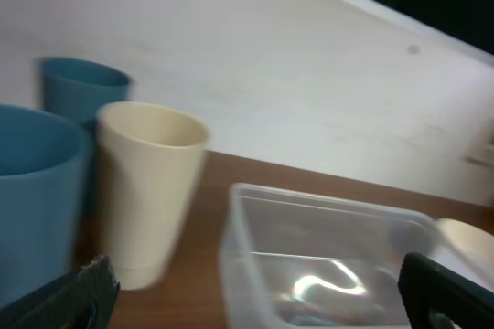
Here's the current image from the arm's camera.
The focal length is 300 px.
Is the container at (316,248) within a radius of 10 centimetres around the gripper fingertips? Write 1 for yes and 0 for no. 0
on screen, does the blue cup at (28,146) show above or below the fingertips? In the photo, the blue cup at (28,146) is above the fingertips.
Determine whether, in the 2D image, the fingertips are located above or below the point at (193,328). The fingertips appear above the point at (193,328) in the 2D image.
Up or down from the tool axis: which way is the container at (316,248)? For pointing at the container at (316,248), the required vertical shift in gripper coordinates is down.
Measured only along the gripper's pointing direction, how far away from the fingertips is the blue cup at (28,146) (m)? Only counting the approach direction, the blue cup at (28,146) is forward of the fingertip plane by 0.118 metres.
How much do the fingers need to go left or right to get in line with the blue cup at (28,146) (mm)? With respect to the gripper tips, the lateral displacement of the blue cup at (28,146) is 161 millimetres left.
